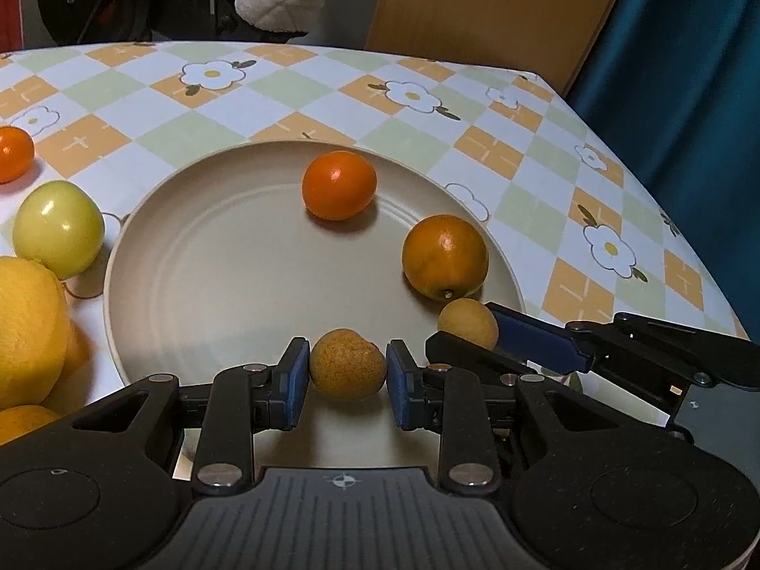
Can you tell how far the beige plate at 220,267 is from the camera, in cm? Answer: ~20.1 cm
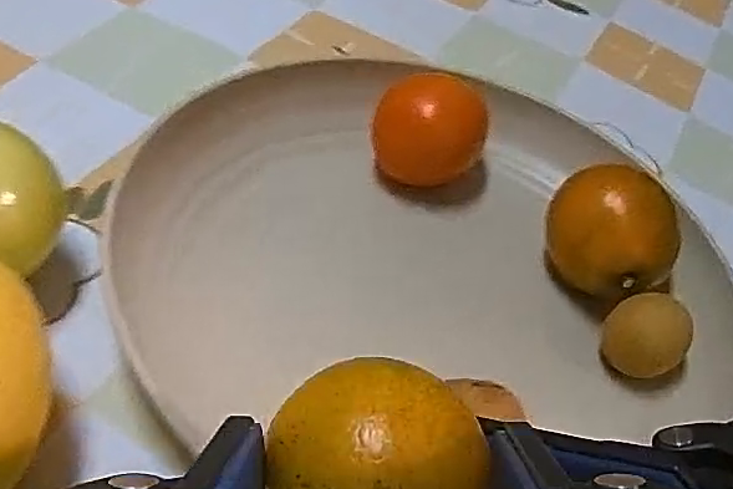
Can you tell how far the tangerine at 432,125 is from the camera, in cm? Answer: ~29.8 cm
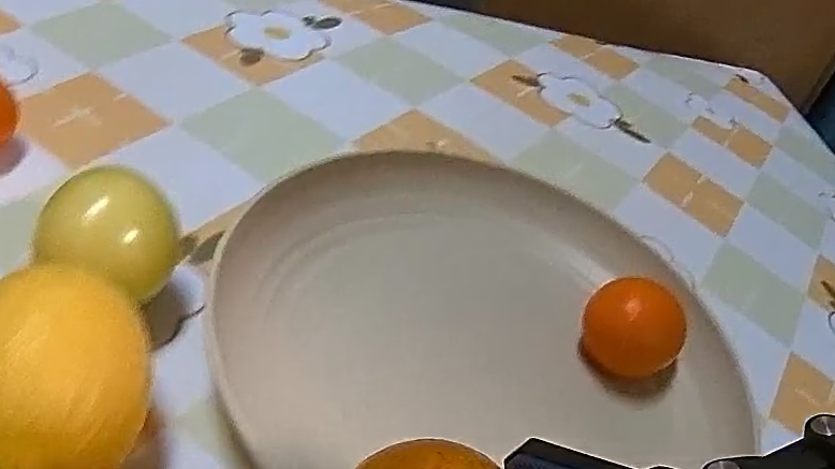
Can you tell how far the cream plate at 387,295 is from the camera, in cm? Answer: ~28.5 cm
